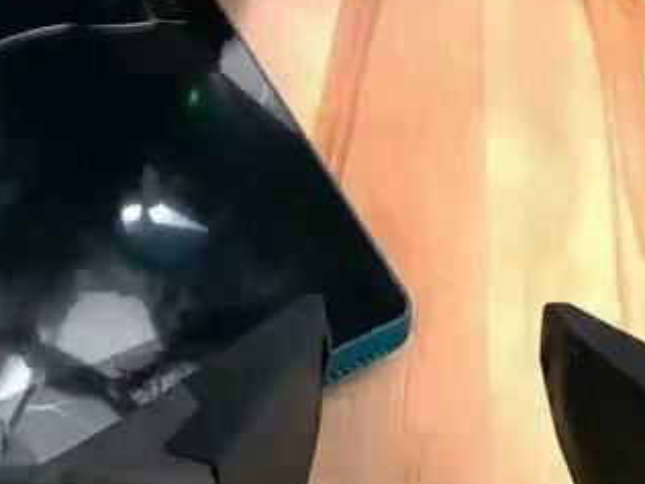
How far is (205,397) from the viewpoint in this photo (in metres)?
0.074

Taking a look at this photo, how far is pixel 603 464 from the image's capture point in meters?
0.083

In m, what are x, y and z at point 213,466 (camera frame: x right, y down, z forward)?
(-0.009, 0.020, 0.060)

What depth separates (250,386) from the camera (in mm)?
76

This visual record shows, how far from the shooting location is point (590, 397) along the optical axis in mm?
85

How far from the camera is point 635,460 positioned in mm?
74

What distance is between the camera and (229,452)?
0.063 m

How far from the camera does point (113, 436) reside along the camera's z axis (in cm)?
6.6

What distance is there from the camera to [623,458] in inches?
3.03
